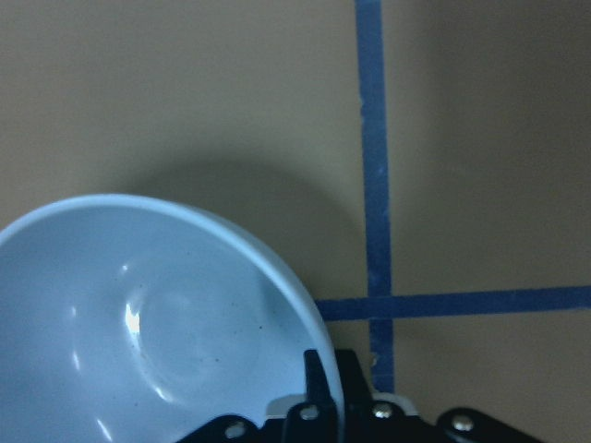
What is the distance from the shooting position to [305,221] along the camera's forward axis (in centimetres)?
18.1

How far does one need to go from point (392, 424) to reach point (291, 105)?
121mm

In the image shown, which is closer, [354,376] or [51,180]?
[354,376]

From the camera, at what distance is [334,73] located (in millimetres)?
171

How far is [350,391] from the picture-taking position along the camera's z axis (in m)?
0.129

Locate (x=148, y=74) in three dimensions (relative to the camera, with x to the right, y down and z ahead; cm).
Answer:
(-6.4, -6.1, 17.9)

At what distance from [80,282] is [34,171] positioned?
0.054m

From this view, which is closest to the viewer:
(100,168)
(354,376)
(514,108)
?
(354,376)

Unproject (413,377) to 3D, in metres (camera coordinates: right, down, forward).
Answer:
(0.047, 0.068, 0.185)

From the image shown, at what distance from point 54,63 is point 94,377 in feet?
0.444

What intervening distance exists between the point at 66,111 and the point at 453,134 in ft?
0.526

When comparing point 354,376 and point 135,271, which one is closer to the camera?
point 354,376

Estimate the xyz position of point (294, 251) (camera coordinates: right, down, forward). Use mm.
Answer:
(-4, 13, 185)

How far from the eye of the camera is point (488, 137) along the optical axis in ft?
0.556

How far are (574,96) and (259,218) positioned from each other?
133 millimetres

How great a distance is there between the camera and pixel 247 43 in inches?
6.78

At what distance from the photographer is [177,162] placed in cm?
18.5

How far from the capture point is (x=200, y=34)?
0.173m

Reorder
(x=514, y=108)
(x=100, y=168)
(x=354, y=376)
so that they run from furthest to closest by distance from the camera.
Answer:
(x=100, y=168), (x=514, y=108), (x=354, y=376)

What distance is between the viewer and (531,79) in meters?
0.165

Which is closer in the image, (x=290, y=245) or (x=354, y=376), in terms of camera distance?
(x=354, y=376)

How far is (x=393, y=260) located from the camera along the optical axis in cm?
17.9

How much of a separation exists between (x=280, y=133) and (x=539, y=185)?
10.5cm
